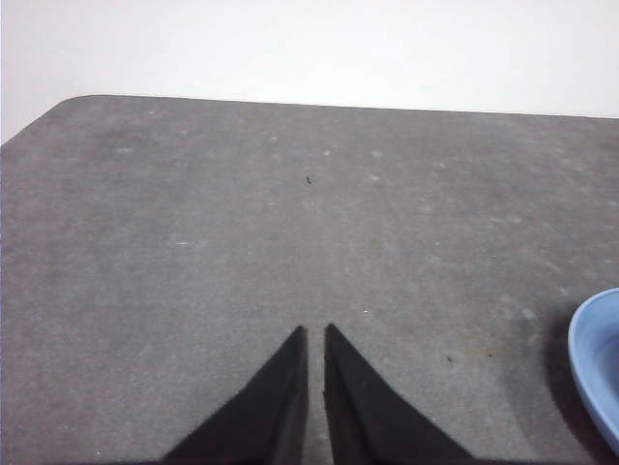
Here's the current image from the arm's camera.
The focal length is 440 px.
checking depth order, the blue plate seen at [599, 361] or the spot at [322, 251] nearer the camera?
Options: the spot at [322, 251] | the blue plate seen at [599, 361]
the blue plate seen at [599, 361]
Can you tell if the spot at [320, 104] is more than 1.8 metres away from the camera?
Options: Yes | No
No
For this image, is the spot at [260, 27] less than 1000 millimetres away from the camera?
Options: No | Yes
Yes
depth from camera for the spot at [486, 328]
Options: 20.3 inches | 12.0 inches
12.0 inches
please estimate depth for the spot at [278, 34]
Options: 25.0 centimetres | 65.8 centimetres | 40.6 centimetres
65.8 centimetres
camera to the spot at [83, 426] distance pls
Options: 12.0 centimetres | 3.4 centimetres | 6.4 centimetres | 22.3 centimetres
22.3 centimetres
